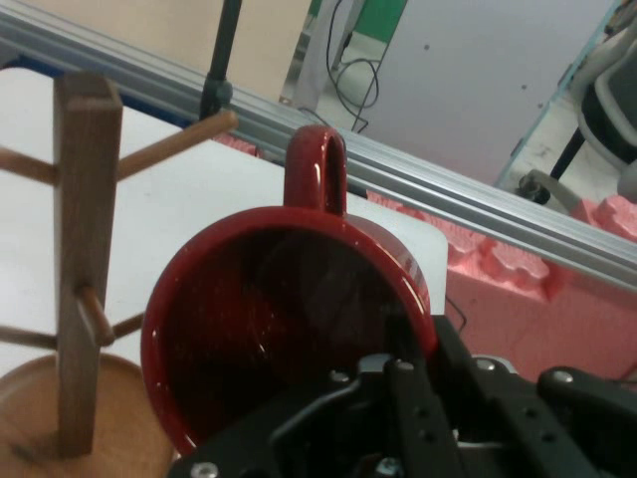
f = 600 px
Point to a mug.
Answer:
(290, 329)
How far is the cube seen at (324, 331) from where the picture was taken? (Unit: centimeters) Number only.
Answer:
Not in this picture.
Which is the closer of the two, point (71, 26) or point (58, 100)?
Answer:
point (58, 100)
